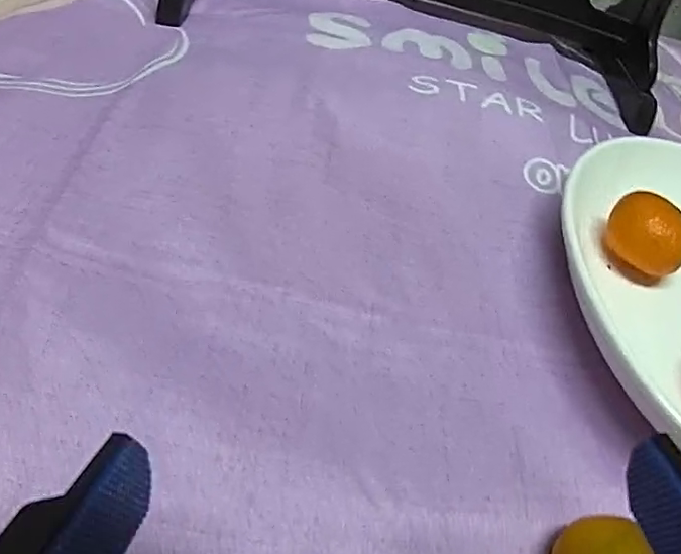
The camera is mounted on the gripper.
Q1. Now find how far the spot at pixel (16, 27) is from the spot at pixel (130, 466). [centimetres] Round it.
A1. About 31 centimetres.

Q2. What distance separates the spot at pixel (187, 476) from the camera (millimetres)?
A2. About 176 millimetres.

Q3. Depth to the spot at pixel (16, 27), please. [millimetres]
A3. About 304 millimetres.

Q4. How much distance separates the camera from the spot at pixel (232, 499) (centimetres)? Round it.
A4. About 17 centimetres.

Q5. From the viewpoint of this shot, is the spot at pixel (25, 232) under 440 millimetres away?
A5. Yes.

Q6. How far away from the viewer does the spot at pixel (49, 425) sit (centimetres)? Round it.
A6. About 17 centimetres.

